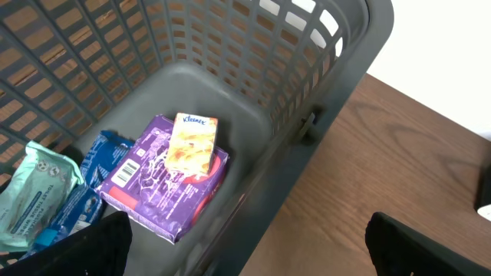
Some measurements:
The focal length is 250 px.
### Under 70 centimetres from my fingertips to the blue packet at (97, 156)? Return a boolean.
True

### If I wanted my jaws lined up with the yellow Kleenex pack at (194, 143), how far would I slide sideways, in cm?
Left 6.5 centimetres.

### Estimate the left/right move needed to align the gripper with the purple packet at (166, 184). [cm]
Left 10.0 centimetres.

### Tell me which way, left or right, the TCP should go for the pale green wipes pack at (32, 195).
Left.

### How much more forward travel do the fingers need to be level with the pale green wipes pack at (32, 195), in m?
0.162 metres.

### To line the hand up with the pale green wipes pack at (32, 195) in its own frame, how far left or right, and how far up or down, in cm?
Left 25.5 centimetres / down 11.7 centimetres.

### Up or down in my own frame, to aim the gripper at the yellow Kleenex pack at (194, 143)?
Down.

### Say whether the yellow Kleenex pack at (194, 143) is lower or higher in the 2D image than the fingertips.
Higher.

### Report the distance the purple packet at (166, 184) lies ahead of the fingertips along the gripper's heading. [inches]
7.1 inches.

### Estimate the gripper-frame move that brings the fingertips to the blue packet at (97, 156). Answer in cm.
Left 20.4 centimetres / down 9.9 centimetres / forward 22.2 centimetres.

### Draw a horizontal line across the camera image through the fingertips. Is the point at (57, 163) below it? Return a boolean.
False.

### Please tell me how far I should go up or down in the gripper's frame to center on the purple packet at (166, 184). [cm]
Down 11.4 centimetres.

